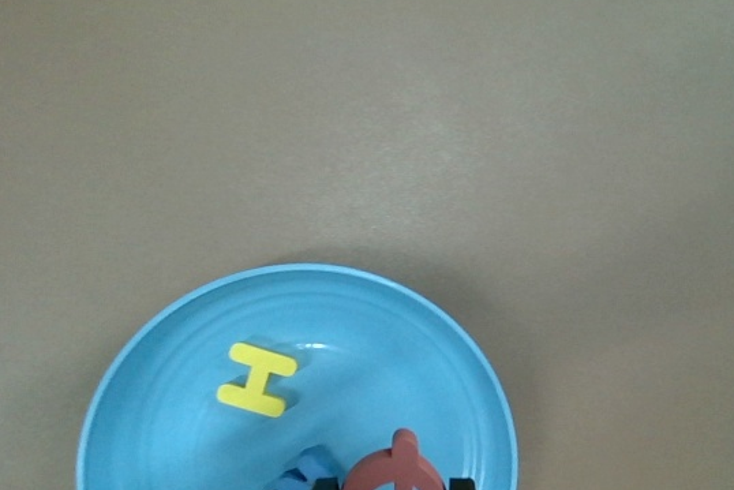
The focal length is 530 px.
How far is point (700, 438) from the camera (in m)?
0.293
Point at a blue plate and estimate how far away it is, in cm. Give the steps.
Location: (178, 467)
Opposite edges: (80, 443), (497, 380)
Size in pixels = sqrt((497 - 80)^2 + (443 - 380)^2) = 422 px
Real size: about 18.5 cm
Depth = focal length * real size / size in pixels = 530 * 18.5 / 422 = 23.2 cm
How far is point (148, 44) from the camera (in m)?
0.238
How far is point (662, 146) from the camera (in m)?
0.273
